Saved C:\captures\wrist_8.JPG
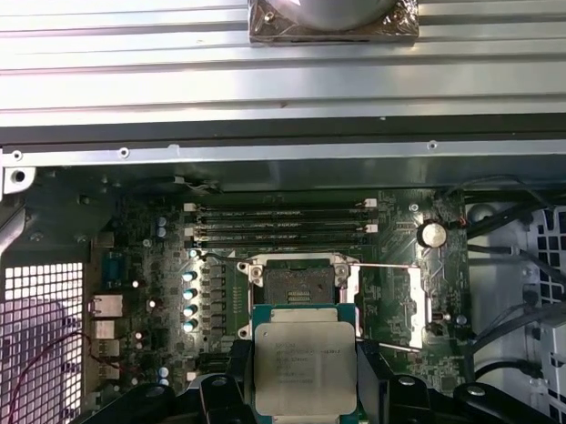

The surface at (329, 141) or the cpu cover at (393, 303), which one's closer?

the surface at (329, 141)

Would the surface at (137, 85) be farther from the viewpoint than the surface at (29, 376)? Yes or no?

yes

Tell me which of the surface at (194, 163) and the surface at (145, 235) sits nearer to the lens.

the surface at (194, 163)

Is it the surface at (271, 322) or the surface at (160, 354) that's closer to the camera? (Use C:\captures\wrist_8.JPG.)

the surface at (271, 322)

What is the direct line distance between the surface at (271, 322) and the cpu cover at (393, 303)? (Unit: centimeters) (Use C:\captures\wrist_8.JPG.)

17.7 centimetres

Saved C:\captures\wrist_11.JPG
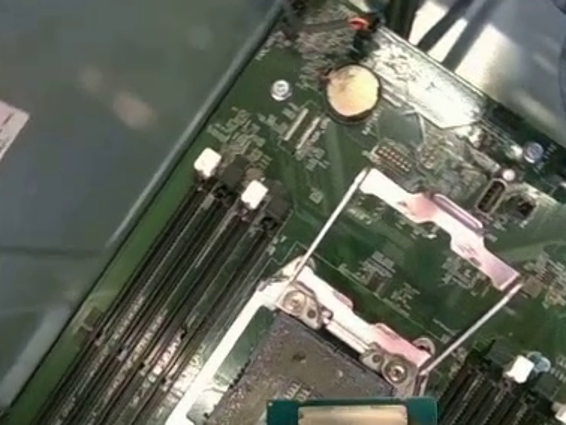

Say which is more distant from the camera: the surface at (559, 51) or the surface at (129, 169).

the surface at (559, 51)

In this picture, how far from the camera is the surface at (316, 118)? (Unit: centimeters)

23.4 centimetres

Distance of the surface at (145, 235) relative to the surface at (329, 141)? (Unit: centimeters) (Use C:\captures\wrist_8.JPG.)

20.9 centimetres

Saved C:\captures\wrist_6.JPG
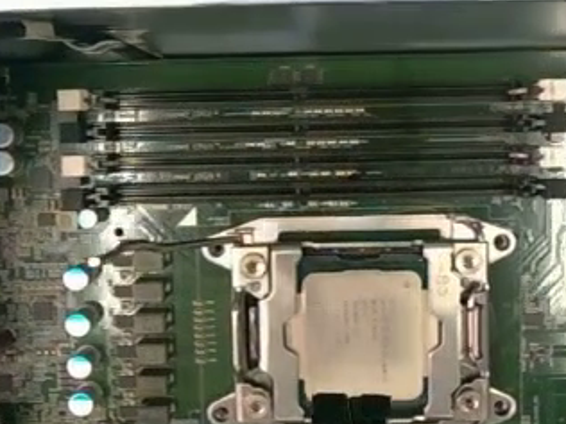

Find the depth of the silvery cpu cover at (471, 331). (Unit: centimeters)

23.2 centimetres

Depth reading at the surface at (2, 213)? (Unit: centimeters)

23.8 centimetres

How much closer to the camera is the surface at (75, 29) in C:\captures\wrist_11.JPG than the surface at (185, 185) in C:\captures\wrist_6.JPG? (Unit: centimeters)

10.5 centimetres

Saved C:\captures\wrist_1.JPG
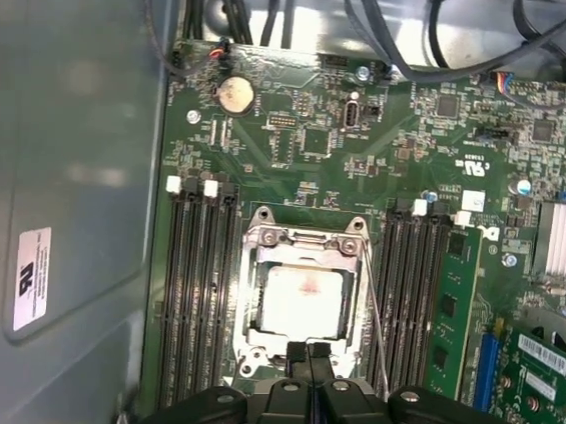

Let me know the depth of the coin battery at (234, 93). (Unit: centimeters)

22.2 centimetres

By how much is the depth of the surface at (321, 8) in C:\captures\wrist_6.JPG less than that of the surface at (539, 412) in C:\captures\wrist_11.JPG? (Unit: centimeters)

12.4 centimetres

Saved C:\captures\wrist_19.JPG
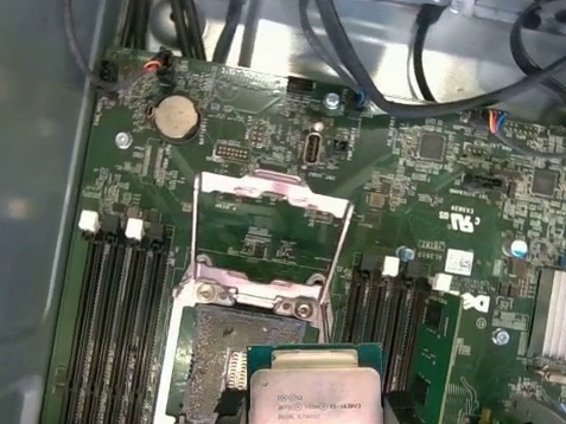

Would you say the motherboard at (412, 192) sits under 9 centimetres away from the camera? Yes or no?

no

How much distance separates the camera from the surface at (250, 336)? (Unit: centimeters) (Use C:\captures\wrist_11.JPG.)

22.7 centimetres

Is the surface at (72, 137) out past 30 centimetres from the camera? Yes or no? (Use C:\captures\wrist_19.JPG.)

no

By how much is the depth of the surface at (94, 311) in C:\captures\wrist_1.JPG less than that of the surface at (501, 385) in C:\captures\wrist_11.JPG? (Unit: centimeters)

3.8 centimetres

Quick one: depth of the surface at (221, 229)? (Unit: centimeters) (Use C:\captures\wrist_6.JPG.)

23.6 centimetres

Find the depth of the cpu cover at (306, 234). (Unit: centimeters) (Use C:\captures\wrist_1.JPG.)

22.8 centimetres

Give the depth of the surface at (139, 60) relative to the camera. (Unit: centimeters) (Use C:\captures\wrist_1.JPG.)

19.0 centimetres

